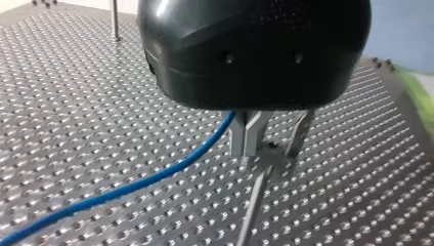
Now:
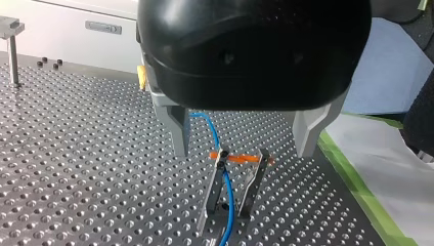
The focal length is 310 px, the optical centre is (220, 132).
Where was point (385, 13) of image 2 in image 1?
out of view
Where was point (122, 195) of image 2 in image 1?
[193, 140]
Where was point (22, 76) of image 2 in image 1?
[122, 31]
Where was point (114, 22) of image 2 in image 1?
out of view
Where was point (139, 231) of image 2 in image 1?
[204, 173]
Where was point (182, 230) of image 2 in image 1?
[244, 178]
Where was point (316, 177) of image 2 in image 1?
[408, 148]
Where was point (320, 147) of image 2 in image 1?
[421, 116]
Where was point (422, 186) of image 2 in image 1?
out of view
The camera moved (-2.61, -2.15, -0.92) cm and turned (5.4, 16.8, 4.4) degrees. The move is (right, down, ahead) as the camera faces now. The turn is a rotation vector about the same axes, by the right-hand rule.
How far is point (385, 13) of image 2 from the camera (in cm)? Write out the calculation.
Match in image 1: out of view, so can't triangulate
Estimated depth: about 110.5 cm
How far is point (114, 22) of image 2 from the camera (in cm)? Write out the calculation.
Match in image 1: out of view, so can't triangulate
Estimated depth: about 106.4 cm
